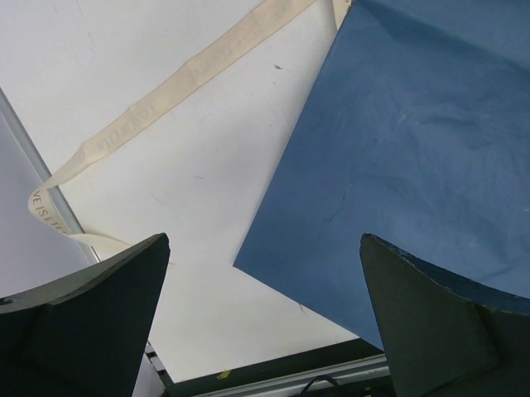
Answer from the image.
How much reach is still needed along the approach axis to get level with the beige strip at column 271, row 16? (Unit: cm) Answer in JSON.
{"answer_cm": 20.5}
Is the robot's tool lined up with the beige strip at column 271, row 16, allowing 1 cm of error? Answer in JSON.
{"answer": false}
